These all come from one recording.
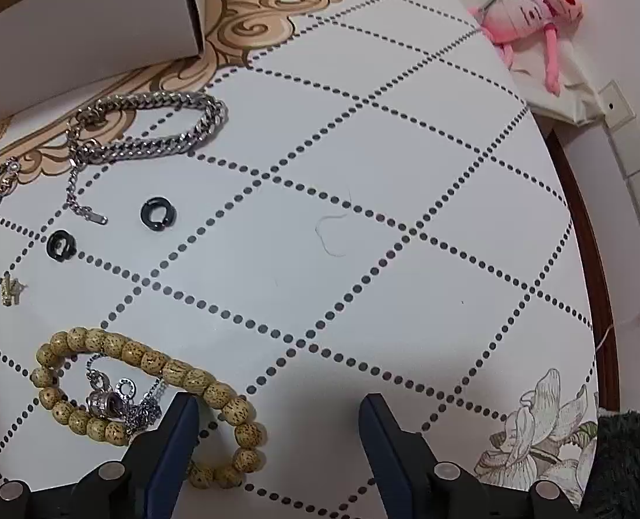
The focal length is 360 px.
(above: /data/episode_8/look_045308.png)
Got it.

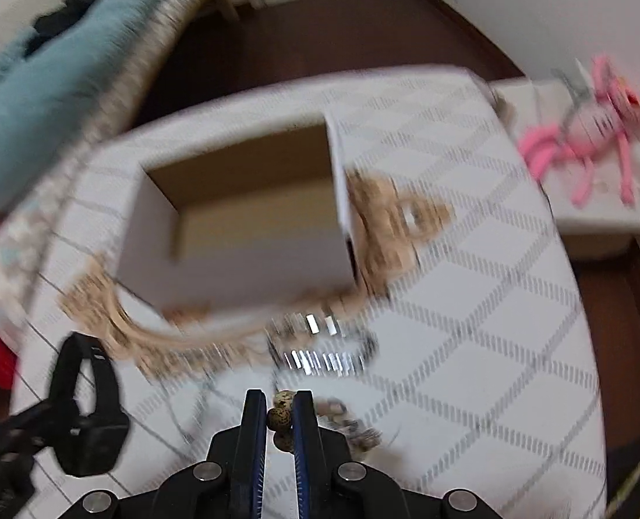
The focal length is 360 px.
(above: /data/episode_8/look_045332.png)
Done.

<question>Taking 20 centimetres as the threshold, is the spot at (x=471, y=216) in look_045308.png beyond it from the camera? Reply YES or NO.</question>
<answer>NO</answer>
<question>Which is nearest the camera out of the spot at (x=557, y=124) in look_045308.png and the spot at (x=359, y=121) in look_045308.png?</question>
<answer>The spot at (x=359, y=121) in look_045308.png is nearer the lens.</answer>
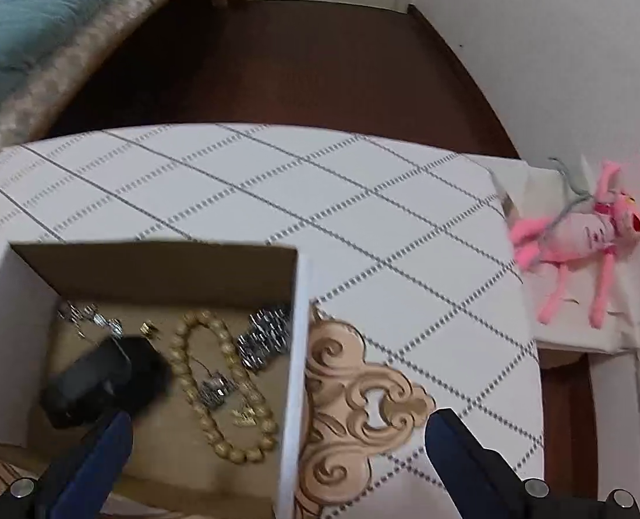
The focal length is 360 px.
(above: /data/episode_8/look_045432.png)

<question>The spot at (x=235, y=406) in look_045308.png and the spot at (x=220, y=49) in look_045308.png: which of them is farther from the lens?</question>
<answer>Looks like the spot at (x=220, y=49) in look_045308.png.</answer>
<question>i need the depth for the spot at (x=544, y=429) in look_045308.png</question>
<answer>I'd say 12.6 centimetres.</answer>
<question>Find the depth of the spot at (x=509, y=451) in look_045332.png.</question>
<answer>Close to 18.9 centimetres.</answer>
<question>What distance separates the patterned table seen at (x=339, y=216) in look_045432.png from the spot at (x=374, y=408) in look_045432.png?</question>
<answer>14.0 centimetres or so.</answer>
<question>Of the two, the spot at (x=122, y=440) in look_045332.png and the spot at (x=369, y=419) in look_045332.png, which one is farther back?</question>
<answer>Farther: the spot at (x=369, y=419) in look_045332.png</answer>
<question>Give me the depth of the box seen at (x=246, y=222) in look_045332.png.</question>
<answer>I'd say 32.2 centimetres.</answer>
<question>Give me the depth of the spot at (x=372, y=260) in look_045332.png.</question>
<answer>About 28.0 centimetres.</answer>
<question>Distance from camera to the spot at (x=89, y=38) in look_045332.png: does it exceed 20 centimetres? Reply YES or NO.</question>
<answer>YES</answer>
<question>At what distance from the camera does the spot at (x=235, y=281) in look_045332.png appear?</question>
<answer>That's 25.5 centimetres.</answer>
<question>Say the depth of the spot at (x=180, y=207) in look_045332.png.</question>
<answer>Somewhere near 34.5 centimetres.</answer>
